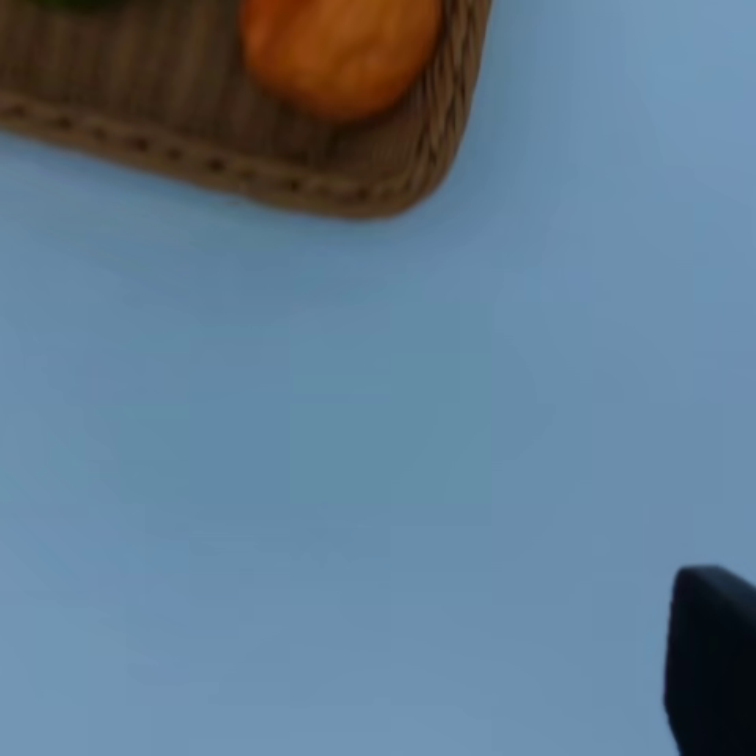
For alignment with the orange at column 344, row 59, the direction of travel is right.
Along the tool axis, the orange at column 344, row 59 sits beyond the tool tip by 9.7 inches.
